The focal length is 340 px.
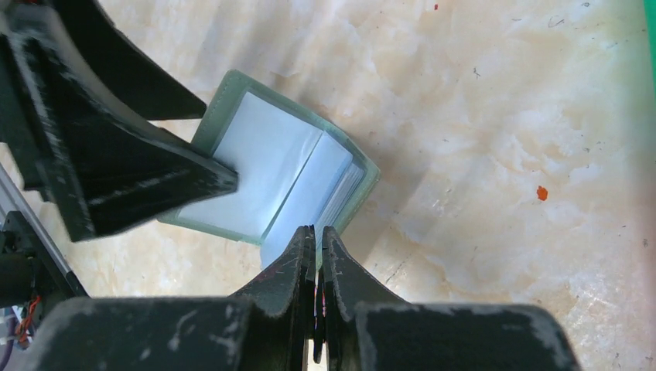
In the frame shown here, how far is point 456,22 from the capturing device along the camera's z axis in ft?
0.625

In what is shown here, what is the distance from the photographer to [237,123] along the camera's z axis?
18.8 centimetres

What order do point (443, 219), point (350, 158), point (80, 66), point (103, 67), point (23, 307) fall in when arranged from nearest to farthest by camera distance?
point (80, 66) → point (350, 158) → point (443, 219) → point (103, 67) → point (23, 307)

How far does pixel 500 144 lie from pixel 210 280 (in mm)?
237

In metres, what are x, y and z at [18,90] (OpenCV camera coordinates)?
(-0.129, -0.041, 0.138)

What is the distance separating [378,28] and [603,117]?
0.132 meters

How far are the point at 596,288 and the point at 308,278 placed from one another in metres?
0.150

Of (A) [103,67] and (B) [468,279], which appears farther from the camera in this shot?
(A) [103,67]

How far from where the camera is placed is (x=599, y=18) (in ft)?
0.523

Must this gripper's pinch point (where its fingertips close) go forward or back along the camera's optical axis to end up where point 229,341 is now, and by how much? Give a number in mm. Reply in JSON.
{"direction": "back", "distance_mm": 118}

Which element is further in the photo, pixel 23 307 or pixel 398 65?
pixel 23 307

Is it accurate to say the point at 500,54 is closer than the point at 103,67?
Yes

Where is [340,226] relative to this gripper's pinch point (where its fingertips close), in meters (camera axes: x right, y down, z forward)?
(0.010, 0.000, 0.024)

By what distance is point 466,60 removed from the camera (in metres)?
0.187

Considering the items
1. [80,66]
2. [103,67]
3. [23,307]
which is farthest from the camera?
[23,307]

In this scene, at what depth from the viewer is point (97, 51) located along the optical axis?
0.680 ft

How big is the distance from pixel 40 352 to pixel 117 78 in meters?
0.238

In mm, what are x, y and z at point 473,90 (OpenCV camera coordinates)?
(81, -55, 185)

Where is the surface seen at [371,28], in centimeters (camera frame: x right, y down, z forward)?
(2.8, -10.3, 21.5)

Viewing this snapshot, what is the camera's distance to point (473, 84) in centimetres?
18.5

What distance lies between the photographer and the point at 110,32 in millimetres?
203

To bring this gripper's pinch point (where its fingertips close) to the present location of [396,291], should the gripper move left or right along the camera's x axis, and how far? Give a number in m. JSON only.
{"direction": "right", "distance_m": 0.045}

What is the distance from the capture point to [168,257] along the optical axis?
0.302 meters

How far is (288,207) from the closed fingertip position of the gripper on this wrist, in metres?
0.059

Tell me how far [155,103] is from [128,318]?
0.809 ft

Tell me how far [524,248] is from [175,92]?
24.6 cm

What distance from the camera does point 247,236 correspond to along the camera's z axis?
0.219 metres
